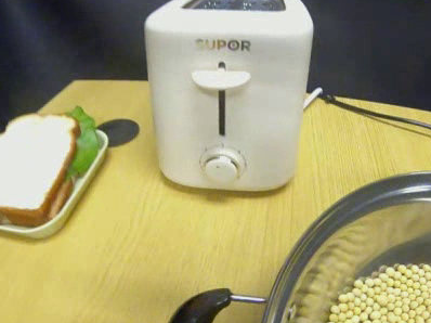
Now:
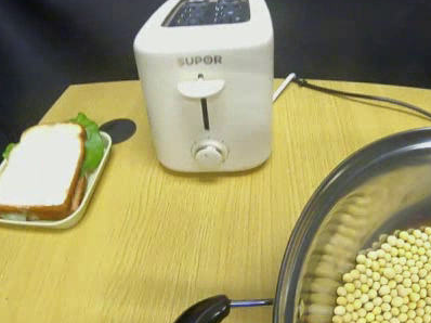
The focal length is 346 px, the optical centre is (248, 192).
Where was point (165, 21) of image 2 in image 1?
[187, 4]
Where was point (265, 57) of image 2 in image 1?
[301, 51]
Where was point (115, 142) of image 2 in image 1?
[112, 144]
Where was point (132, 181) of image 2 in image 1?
[126, 192]
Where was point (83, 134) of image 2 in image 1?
[77, 130]
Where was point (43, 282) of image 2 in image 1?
[4, 300]
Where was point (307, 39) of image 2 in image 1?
[338, 54]
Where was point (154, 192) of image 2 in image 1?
[150, 207]
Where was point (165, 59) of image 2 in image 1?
[181, 40]
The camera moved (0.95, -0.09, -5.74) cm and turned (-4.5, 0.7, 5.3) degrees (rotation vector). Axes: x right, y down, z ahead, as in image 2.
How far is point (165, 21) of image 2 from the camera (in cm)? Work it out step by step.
Same point in image 1: (187, 4)
Lens distortion: too large to triangulate
Depth ≈ 28.1 cm
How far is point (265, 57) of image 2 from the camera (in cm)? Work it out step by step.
Same point in image 1: (301, 51)
Lens distortion: too large to triangulate
Depth ≈ 25.8 cm
